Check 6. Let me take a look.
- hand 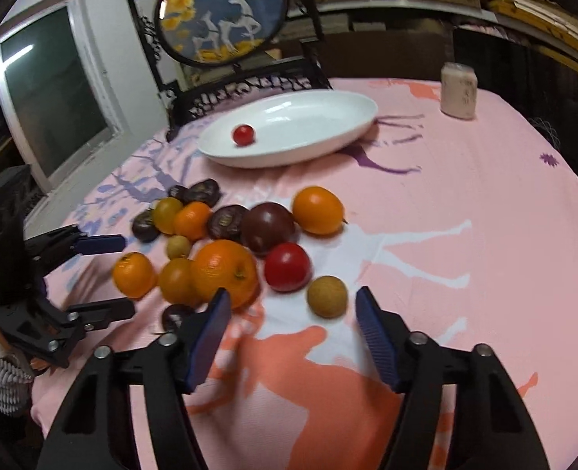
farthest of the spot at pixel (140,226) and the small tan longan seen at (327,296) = The spot at pixel (140,226)
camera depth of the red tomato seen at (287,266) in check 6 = 14.3 centimeters
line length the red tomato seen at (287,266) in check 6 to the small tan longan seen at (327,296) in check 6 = 3.0 centimeters
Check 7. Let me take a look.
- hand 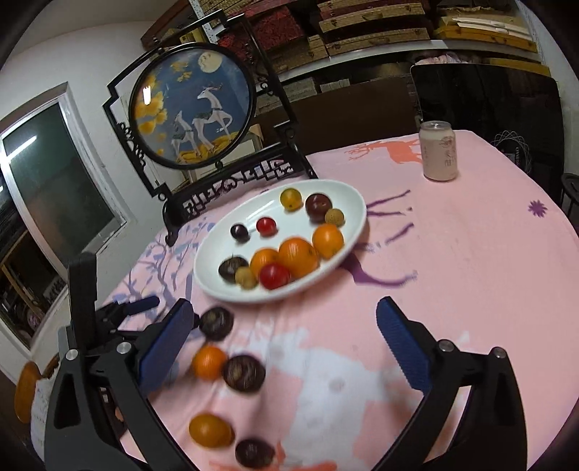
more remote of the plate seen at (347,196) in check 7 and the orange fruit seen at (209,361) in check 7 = The plate
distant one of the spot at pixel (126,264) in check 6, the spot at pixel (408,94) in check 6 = The spot at pixel (408,94) in check 6
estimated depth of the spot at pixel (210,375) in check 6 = 12.3 centimeters
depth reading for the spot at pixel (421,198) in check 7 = 27.8 centimeters
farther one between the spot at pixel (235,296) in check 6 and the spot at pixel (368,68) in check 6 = The spot at pixel (368,68) in check 6
